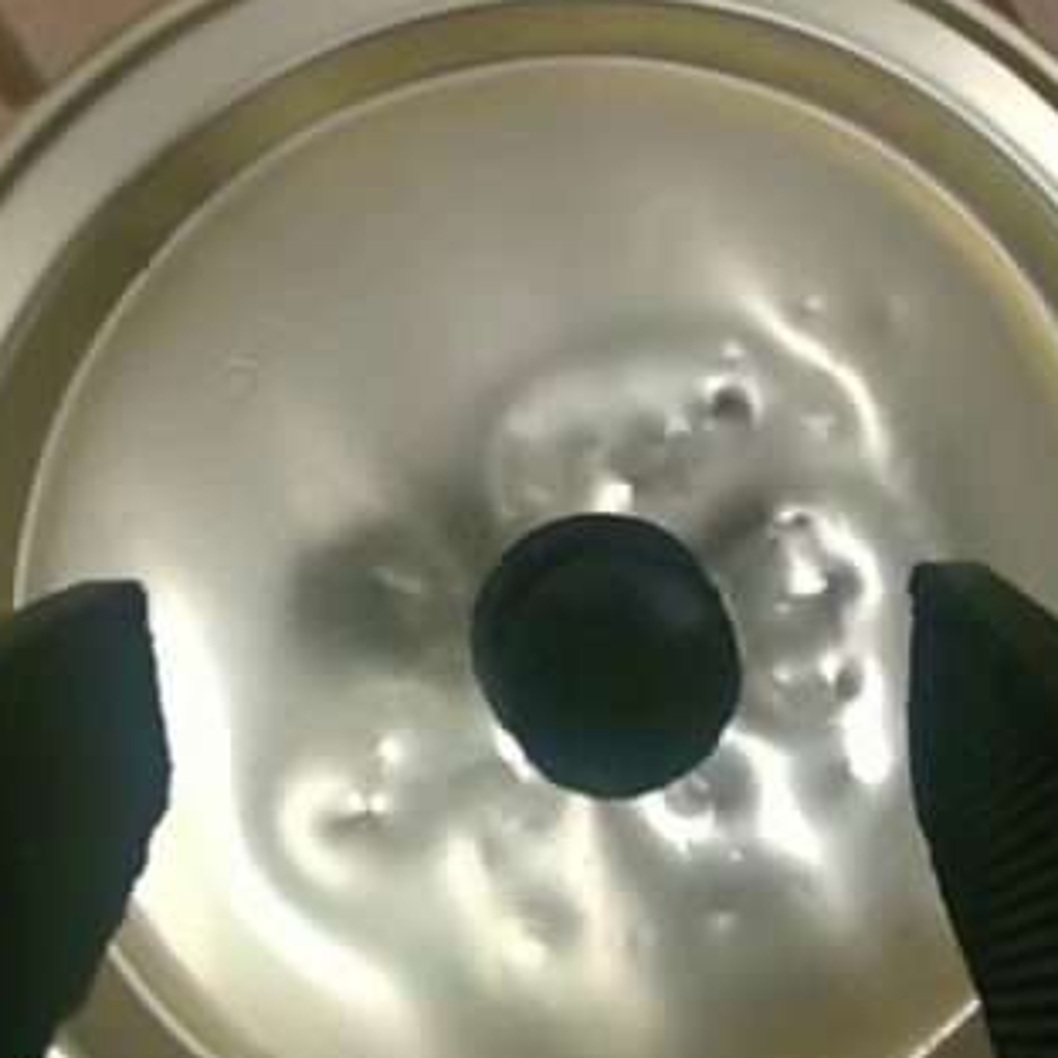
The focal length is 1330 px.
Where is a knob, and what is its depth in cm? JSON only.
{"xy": [605, 652], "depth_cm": 12.5}
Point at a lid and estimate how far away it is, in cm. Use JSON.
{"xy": [361, 422], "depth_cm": 15.1}
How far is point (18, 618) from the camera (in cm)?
10.3
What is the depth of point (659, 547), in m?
0.131
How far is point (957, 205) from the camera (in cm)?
16.1
